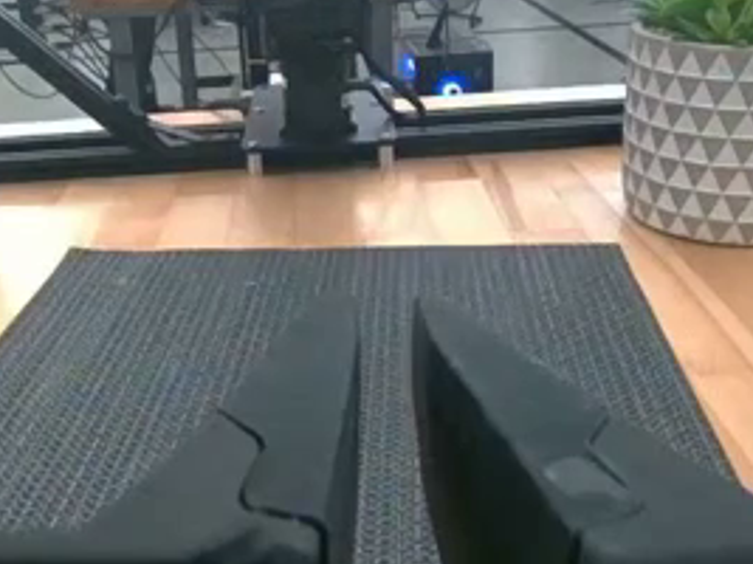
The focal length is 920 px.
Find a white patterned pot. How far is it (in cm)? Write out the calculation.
Pixel: (737, 108)
Opposite edges: (732, 244), (740, 50)
Span in the image = sqrt((740 - 732)^2 + (244 - 50)^2) = 194 px
True span ≈ 12.0 cm
Distance = focal length * true span / span in the image = 920 * 12.0 / 194 = 56.9 cm
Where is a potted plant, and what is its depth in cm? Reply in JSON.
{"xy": [743, 43], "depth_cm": 53.7}
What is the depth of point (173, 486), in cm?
6.3
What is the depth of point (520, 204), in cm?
65.5
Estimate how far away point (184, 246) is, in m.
0.622
